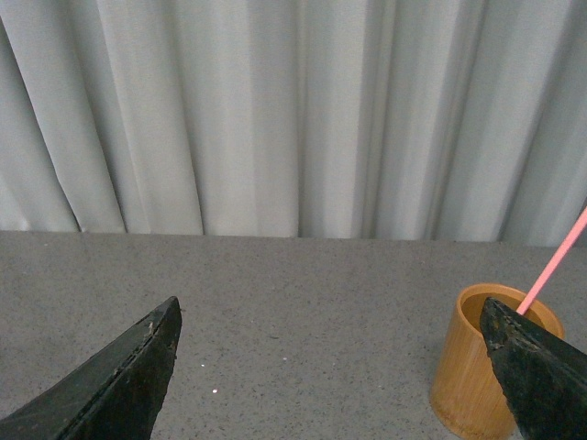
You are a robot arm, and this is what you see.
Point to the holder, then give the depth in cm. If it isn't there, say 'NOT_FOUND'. 469,385, 31.4 centimetres
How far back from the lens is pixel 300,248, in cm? 61.9 centimetres.
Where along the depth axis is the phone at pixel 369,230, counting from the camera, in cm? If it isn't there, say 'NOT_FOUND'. NOT_FOUND
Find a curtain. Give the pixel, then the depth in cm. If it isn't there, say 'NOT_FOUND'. 274,110, 53.6 centimetres
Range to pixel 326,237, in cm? Close to 66.7 centimetres.
